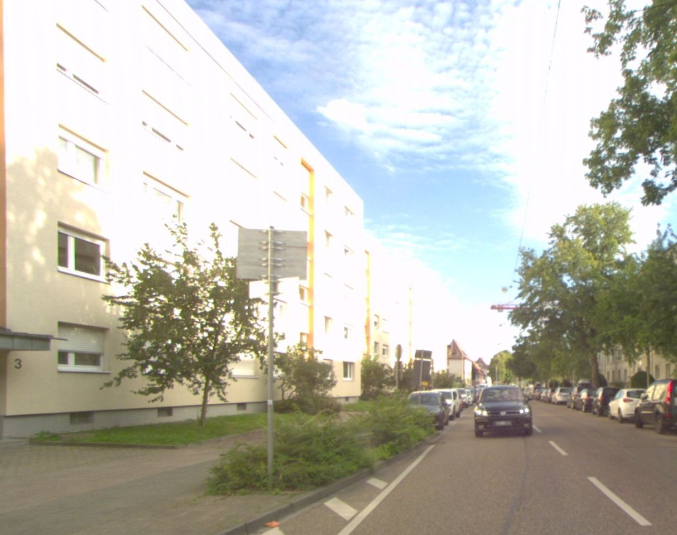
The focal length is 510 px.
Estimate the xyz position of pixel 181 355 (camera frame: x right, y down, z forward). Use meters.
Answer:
(-4.12, 2.54, 15.86)

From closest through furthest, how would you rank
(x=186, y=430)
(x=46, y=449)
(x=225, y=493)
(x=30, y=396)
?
(x=225, y=493) → (x=46, y=449) → (x=30, y=396) → (x=186, y=430)

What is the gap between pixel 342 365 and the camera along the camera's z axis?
118 ft

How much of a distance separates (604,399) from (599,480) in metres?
17.5

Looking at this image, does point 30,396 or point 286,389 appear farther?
point 286,389

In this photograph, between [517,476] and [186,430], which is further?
[186,430]

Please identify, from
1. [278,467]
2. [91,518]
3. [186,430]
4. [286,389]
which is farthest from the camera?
[286,389]

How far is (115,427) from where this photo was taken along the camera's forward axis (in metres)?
17.9

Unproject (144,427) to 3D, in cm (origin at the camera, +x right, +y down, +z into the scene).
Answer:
(-610, 537, 1857)

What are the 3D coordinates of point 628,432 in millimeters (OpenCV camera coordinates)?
(9418, 5127, 14325)

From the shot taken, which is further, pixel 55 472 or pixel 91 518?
pixel 55 472

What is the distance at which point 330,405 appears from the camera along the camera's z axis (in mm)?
24774

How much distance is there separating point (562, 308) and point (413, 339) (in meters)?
22.6

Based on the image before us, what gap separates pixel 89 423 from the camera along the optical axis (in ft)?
56.7

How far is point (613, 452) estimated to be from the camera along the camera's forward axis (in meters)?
10.1

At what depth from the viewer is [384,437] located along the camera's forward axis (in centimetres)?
1187

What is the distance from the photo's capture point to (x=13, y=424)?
15.2 meters

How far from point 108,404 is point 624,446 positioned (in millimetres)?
15461

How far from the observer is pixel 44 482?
9.95m

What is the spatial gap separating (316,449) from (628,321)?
25312 mm

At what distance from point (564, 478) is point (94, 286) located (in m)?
15.1

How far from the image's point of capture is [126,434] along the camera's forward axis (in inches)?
640

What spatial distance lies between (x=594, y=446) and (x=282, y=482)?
843 centimetres
